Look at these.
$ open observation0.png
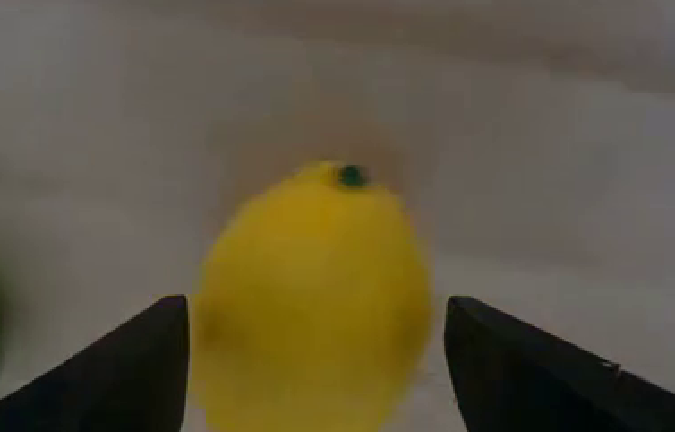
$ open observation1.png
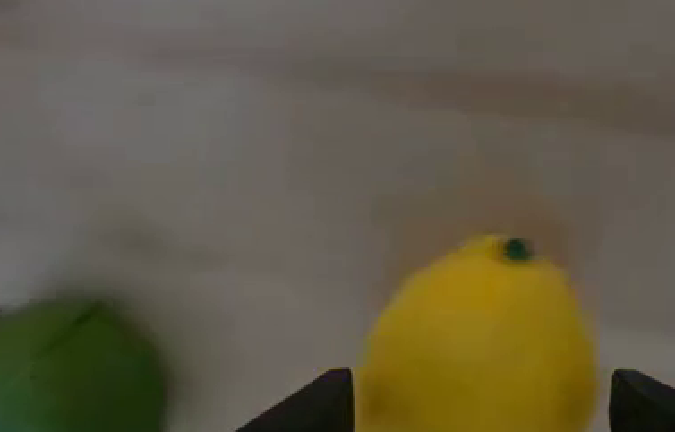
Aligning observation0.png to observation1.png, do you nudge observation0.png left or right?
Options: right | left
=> right
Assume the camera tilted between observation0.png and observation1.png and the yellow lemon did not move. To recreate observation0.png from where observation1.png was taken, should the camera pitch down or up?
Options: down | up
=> down
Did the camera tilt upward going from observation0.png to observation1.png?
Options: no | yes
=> yes
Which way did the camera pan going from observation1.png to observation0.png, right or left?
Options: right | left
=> right
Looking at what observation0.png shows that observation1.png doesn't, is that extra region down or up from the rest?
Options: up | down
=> down
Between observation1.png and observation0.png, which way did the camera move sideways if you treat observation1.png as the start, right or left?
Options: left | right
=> right
